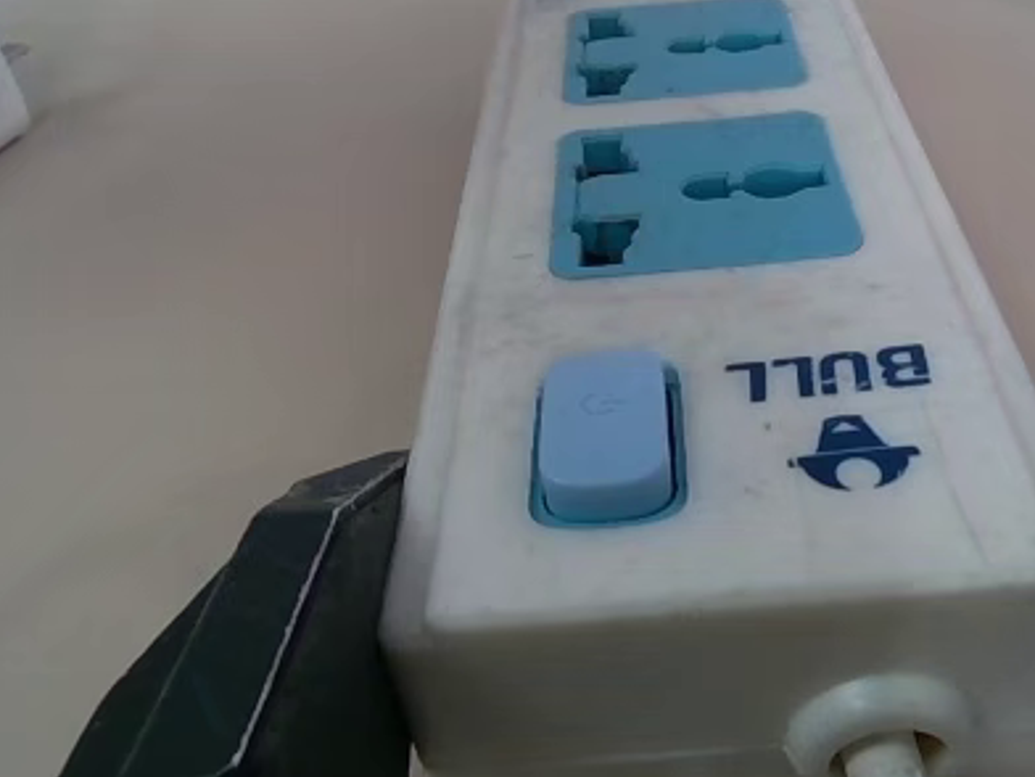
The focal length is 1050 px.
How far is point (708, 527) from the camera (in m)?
0.081
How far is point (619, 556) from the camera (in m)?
0.079
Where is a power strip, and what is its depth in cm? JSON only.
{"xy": [745, 511], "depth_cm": 8.2}
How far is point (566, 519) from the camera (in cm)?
8.3
